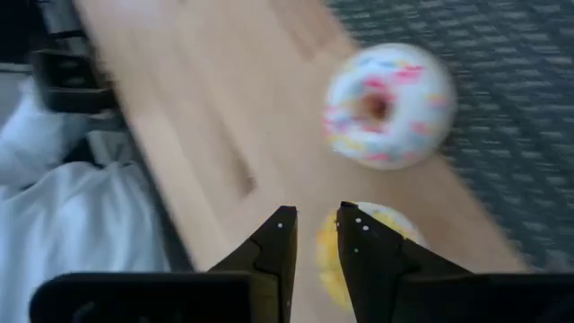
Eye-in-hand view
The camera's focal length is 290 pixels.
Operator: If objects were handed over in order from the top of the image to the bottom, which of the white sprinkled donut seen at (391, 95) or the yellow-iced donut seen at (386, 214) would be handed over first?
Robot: the white sprinkled donut
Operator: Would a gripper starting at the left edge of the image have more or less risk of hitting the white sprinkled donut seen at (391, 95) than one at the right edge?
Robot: less
